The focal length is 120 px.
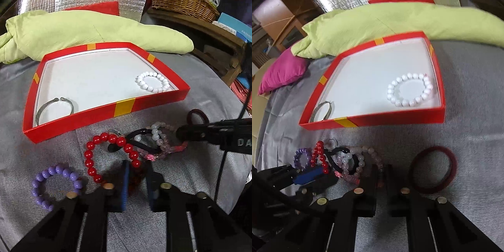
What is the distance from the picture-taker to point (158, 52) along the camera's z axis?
388 millimetres

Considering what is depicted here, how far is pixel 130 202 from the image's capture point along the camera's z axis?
4.03 inches

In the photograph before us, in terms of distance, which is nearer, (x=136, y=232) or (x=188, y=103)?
(x=136, y=232)

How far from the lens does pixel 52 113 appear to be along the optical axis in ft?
0.504

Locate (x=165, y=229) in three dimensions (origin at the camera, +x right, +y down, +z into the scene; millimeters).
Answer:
(40, 111, 85)

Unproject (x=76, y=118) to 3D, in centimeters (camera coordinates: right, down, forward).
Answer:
(-5.8, -0.9, 13.1)

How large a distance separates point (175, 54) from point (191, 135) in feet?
1.537

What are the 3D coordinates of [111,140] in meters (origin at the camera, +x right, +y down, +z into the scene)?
(-0.014, 0.014, 0.117)

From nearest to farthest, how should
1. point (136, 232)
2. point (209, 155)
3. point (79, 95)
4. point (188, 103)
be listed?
1. point (136, 232)
2. point (209, 155)
3. point (79, 95)
4. point (188, 103)

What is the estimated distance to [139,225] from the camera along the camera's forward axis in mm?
88

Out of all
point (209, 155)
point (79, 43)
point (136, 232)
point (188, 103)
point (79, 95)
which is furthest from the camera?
point (79, 43)

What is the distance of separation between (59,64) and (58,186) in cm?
28.0

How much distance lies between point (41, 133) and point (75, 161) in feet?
0.185

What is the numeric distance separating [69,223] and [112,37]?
429 millimetres

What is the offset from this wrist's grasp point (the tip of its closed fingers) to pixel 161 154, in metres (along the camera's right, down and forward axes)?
(0.031, -0.009, 0.002)

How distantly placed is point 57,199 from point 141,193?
0.293 feet

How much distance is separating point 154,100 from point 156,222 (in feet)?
0.522

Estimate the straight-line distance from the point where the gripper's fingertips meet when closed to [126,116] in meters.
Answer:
0.066

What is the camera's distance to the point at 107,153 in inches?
5.13

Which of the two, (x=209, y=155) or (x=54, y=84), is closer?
(x=209, y=155)

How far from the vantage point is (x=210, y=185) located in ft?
0.380

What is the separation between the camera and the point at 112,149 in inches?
5.10

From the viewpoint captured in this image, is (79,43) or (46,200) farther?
(79,43)

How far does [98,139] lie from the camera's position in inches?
4.77

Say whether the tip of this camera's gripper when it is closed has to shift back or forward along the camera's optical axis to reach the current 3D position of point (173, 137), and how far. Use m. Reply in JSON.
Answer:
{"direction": "forward", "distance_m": 0.025}

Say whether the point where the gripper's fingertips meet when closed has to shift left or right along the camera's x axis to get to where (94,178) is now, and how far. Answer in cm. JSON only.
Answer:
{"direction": "left", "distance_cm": 4.2}

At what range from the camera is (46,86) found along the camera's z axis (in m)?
0.188
